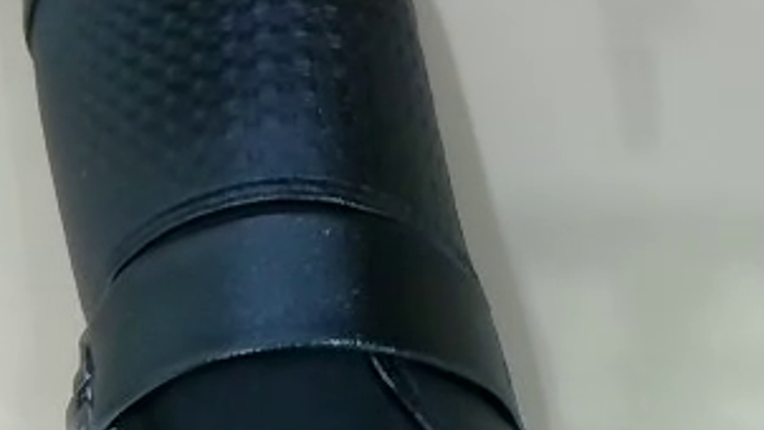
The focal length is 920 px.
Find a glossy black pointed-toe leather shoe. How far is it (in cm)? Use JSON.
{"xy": [299, 428], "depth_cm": 12.1}
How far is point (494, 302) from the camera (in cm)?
22.2
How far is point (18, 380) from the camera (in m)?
0.230
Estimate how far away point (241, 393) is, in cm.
12.2
